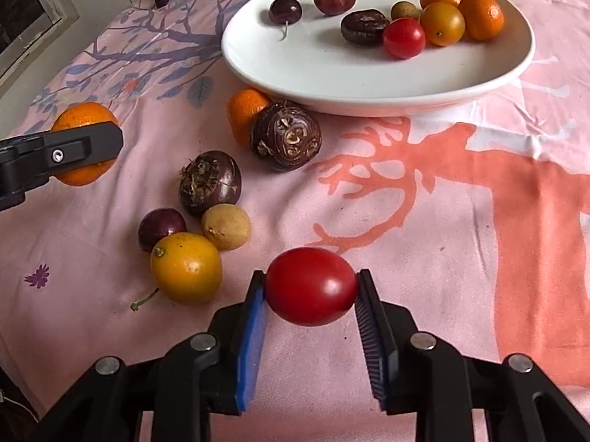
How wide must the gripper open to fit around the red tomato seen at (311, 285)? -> It's about 3.1 centimetres across.
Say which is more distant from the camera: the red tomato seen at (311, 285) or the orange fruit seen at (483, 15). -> The orange fruit, by depth.
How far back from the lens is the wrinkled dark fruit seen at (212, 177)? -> 17.6 centimetres, roughly.
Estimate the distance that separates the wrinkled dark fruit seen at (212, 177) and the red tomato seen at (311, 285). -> approx 9.9 centimetres
